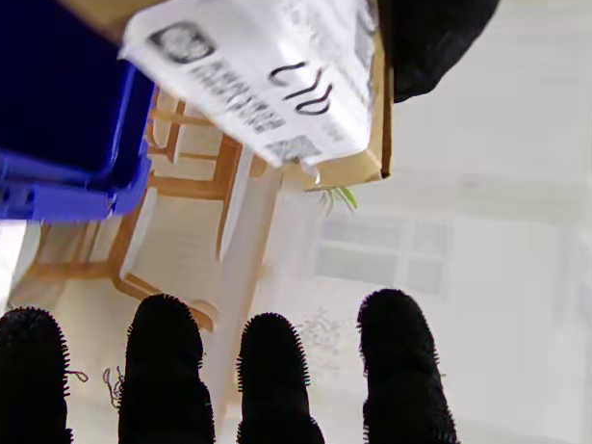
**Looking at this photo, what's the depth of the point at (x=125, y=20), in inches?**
4.0

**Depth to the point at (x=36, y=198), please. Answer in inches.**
8.1

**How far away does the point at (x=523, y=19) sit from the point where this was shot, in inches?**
26.4

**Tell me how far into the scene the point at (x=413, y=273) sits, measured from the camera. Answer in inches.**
23.5

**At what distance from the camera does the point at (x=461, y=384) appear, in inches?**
21.7

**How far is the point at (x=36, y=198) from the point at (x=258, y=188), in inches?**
18.9

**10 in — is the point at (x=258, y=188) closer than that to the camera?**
No

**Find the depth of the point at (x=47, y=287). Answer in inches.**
26.8

